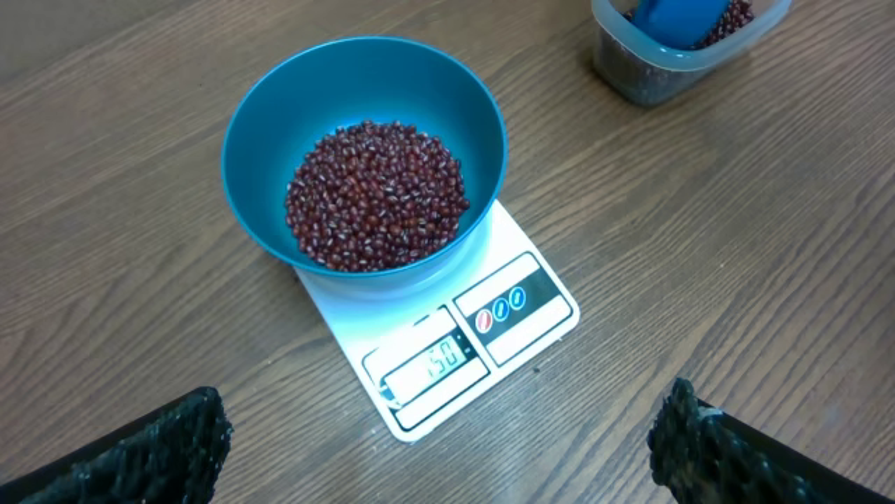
Q: sideways move needed to align with the blue bowl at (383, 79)?
A: 0.046 m left.
Q: In the wrist cam view, is the blue bowl up or down from where the gripper points, and by how much?
A: 0.042 m up.
Q: Which way is the white scale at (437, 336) from the fingertips, left or right, and how far?
A: 0.008 m left.
Q: In gripper-forward terms, how far away is the white scale from the tips?
A: 0.180 m.
